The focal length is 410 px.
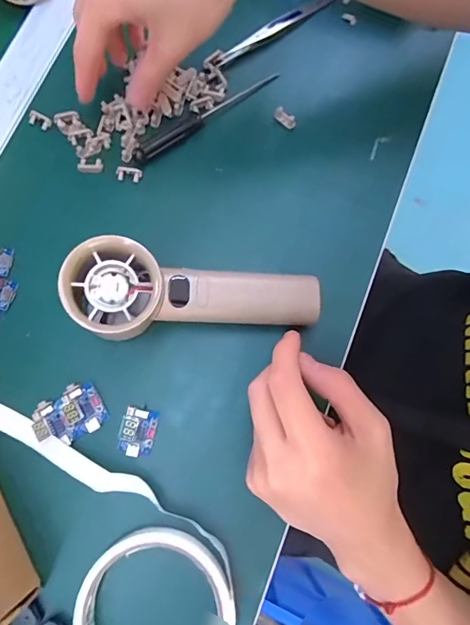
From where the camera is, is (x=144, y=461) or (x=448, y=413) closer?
(x=144, y=461)

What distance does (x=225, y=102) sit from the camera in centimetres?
32.4

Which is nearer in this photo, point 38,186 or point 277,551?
point 277,551

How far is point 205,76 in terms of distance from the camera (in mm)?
329

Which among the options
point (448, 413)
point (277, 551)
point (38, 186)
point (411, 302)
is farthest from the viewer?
point (411, 302)

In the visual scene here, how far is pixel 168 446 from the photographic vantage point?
274 mm

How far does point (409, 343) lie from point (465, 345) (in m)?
0.046

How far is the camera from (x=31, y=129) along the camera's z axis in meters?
0.320

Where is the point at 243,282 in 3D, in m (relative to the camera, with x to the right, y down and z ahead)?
(0.005, -0.019, 0.268)

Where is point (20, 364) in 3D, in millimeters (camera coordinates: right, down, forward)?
(-151, 37, 283)

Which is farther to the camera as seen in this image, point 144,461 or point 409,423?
point 409,423

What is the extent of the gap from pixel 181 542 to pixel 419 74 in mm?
411

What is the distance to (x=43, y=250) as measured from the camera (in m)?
0.302

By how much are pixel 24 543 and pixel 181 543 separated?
0.332ft

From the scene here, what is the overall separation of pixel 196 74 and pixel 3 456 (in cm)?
31.6

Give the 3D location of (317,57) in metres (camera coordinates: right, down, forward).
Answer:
(0.070, -0.216, 0.353)

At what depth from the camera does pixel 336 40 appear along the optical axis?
34.9 centimetres

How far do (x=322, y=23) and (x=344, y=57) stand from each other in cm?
3.3

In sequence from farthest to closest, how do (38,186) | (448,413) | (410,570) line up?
(448,413), (38,186), (410,570)

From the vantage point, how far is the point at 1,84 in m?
0.332

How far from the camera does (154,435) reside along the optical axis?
27.3 cm

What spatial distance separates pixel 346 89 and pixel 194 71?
13.7cm

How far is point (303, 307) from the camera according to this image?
0.899 feet
